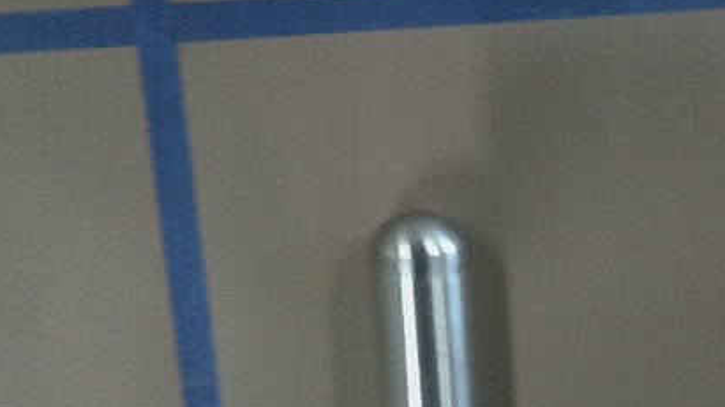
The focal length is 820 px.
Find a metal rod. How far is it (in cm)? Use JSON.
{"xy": [420, 249], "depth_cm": 19.7}
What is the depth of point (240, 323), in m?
0.214
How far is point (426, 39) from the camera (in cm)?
20.6
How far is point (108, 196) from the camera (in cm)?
20.7
